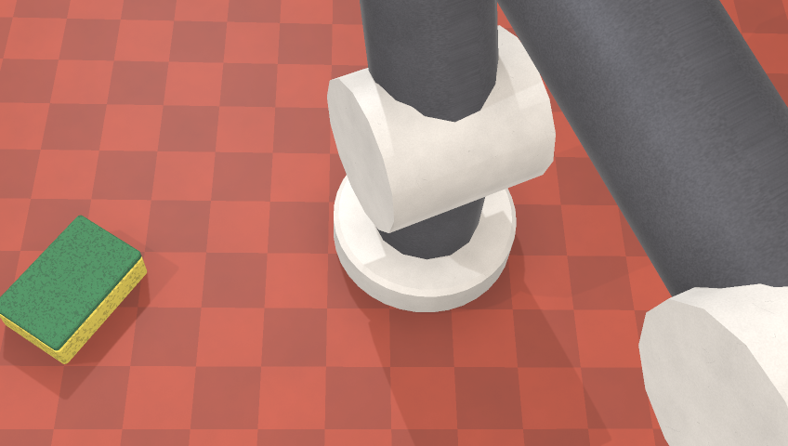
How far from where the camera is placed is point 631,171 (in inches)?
16.35

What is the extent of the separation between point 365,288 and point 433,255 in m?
0.060

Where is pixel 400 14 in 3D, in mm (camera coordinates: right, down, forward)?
(4, -120, 563)

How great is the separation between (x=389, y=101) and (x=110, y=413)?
1.004 feet

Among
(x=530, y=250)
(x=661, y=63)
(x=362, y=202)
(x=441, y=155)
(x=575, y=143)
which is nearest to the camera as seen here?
(x=661, y=63)

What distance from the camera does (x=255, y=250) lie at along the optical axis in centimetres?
77.4

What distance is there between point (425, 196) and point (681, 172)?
0.243m

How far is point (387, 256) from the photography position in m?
0.737

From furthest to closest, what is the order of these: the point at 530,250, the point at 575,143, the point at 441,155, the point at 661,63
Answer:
the point at 575,143 > the point at 530,250 > the point at 441,155 > the point at 661,63

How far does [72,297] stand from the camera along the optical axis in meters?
0.710

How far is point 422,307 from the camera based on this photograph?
2.433ft

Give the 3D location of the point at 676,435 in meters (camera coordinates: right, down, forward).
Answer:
(0.128, 0.096, 0.443)

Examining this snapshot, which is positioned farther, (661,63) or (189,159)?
(189,159)

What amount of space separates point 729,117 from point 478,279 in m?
0.355

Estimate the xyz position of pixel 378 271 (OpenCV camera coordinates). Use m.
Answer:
(-0.011, 0.036, 0.730)

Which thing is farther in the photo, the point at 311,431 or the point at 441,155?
the point at 311,431

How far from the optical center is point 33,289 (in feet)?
2.335

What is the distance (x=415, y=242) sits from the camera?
2.358 feet

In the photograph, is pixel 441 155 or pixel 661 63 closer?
pixel 661 63

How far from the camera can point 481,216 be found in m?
0.759

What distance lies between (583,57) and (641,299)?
39.4cm

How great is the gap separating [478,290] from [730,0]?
417mm

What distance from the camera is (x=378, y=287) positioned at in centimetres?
73.4
